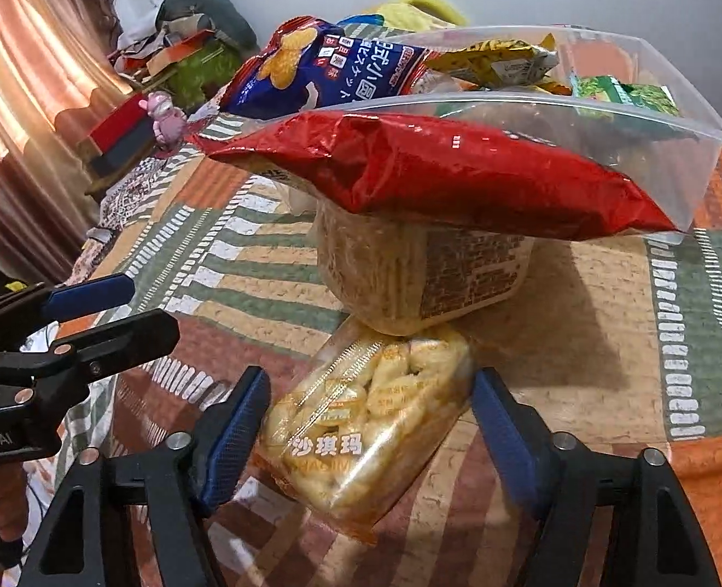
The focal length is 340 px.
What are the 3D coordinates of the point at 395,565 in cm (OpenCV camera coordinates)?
(1.0, 8.5, 8.0)

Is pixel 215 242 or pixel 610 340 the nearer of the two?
pixel 610 340

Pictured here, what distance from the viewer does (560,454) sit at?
64mm

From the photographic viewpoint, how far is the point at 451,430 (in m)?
0.103

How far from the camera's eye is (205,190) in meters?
0.331

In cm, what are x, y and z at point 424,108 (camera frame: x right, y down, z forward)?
(2.6, -7.7, 12.5)

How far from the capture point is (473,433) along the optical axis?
0.100 m

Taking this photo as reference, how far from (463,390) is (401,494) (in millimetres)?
39

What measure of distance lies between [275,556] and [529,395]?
107 mm

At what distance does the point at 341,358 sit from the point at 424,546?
68 mm

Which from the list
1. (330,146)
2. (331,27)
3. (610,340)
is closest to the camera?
(330,146)

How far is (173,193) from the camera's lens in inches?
15.74

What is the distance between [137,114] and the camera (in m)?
0.847

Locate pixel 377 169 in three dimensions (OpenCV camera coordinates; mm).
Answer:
(3, -24, 62)

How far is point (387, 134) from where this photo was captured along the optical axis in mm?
61

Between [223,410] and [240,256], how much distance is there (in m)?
0.148

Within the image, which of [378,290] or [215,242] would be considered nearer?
[378,290]

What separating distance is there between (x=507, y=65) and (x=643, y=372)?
158mm

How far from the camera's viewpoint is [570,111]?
0.313 ft

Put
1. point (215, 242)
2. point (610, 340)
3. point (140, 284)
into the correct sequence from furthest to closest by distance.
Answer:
point (140, 284) > point (215, 242) > point (610, 340)

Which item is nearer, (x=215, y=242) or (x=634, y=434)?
(x=634, y=434)

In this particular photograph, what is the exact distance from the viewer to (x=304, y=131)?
6.6 cm

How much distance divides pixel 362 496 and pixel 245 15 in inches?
77.13
